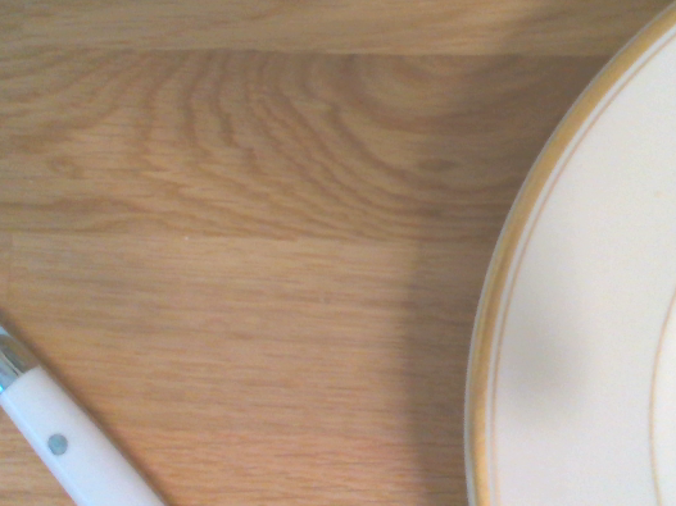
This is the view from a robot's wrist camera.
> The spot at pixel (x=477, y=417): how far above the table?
0.023 m.
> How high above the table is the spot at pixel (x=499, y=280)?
0.023 m.
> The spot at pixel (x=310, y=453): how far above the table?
0.000 m.
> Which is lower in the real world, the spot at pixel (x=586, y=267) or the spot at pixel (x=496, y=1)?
The spot at pixel (x=496, y=1).
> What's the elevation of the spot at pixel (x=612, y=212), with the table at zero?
0.021 m.
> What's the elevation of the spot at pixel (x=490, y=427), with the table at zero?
0.023 m.
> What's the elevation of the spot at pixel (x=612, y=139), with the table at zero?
0.023 m.
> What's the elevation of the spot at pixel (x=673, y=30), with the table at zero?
0.025 m.
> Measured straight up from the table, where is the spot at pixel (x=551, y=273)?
0.023 m.
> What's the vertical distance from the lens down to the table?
0.203 m.
